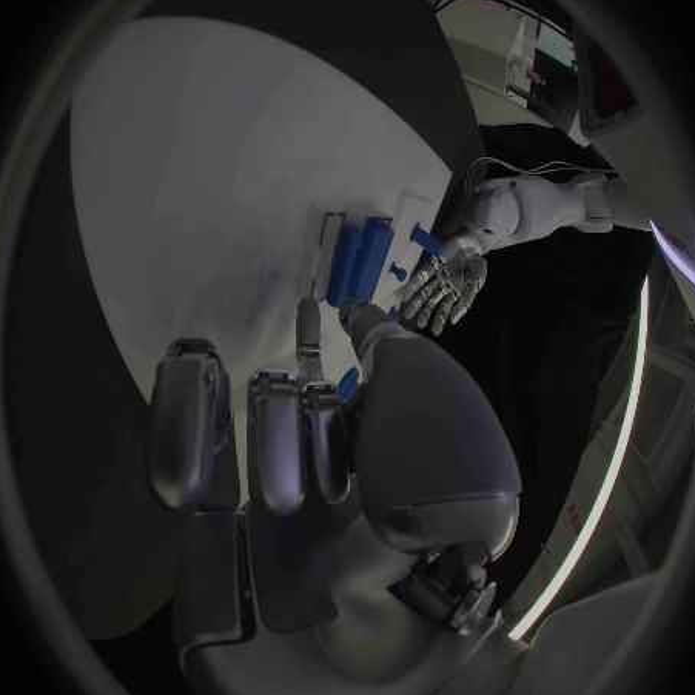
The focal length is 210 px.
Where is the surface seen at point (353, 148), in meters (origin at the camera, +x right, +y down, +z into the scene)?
(0.003, -0.099, 0.107)

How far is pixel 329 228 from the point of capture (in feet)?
0.418

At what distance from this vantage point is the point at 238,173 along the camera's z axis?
69mm

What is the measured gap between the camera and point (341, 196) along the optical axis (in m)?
0.123

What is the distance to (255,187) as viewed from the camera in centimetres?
7.9

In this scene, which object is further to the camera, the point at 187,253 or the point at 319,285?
the point at 319,285

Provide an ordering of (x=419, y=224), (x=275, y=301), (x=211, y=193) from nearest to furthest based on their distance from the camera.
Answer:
(x=211, y=193)
(x=275, y=301)
(x=419, y=224)

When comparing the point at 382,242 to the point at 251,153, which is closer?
the point at 251,153

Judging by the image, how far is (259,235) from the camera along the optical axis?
0.094 meters

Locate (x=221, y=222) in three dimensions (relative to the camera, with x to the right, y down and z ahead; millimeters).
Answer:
(-55, -44, 75)

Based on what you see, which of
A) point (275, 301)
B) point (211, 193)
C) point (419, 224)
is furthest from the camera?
point (419, 224)

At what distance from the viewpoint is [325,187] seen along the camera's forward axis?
10.9 centimetres

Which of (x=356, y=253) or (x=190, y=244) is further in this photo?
(x=356, y=253)

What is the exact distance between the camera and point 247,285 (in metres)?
0.104

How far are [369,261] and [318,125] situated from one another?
0.257ft

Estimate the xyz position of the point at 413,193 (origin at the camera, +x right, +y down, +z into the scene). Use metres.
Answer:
(0.070, -0.131, 0.192)

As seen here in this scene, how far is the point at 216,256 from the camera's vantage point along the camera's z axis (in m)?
0.081

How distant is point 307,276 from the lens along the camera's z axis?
0.453ft

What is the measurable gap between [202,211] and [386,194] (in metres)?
0.141

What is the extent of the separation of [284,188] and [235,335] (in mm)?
71

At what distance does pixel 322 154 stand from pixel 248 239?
0.054 metres

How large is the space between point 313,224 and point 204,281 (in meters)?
0.068

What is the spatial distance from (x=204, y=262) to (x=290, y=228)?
4.9 cm
